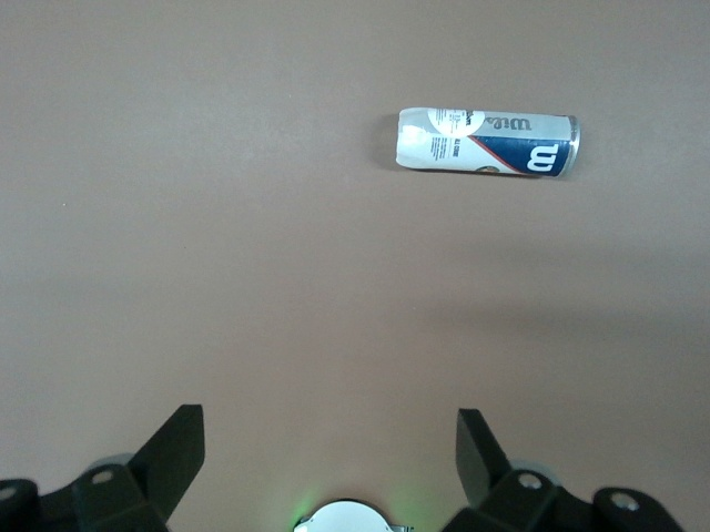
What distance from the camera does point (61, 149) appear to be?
2.081 ft

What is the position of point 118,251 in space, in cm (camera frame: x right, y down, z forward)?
(-37.1, -3.1, 66.1)

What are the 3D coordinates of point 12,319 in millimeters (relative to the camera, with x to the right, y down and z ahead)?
(-567, 80, 699)

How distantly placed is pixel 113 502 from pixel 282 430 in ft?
2.126

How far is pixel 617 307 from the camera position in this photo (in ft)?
2.031

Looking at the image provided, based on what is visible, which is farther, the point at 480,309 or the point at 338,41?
the point at 480,309

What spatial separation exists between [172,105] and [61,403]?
0.534 metres

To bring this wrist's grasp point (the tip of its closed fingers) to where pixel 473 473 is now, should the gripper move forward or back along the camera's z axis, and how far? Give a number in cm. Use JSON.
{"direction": "back", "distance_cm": 3.4}

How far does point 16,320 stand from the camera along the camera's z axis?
699 mm

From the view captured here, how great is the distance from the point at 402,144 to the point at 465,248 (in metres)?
0.182

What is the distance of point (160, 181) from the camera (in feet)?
2.077

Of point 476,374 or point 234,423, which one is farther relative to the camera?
point 234,423

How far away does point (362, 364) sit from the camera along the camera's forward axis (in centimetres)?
66.8

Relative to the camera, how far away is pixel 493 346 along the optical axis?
64.5cm

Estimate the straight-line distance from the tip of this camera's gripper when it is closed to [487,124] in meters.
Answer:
0.458

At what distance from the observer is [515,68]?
1.853 feet

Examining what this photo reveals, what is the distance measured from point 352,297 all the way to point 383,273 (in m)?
0.060

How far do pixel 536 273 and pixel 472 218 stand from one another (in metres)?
0.123

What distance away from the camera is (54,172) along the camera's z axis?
64.2 cm

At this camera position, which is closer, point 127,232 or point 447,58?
point 447,58

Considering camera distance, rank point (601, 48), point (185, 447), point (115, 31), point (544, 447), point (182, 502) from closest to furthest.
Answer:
1. point (185, 447)
2. point (601, 48)
3. point (115, 31)
4. point (544, 447)
5. point (182, 502)

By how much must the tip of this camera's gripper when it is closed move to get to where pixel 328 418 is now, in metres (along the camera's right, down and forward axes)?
(-0.037, 0.176, 0.527)

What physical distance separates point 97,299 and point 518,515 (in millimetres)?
742

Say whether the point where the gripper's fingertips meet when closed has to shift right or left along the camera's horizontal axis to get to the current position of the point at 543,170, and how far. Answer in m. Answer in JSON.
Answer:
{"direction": "right", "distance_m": 0.242}

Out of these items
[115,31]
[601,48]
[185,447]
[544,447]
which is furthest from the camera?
[544,447]

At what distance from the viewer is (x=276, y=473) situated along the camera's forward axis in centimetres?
72.1

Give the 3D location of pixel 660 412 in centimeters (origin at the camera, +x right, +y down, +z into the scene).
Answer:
(45.9, 21.6, 64.6)
